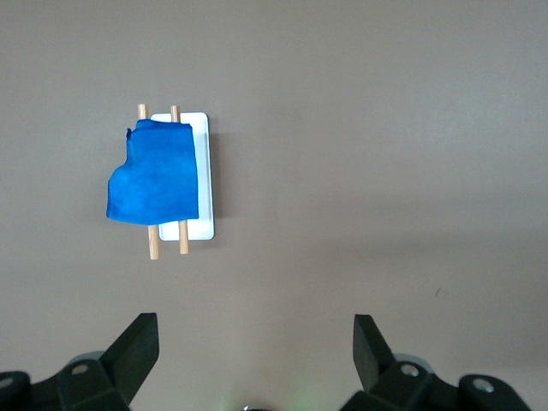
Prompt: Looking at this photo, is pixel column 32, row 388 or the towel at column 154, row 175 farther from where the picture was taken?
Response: the towel at column 154, row 175

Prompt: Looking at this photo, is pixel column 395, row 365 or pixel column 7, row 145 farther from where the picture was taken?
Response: pixel column 7, row 145

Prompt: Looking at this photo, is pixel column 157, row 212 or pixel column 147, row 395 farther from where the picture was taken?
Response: pixel column 147, row 395

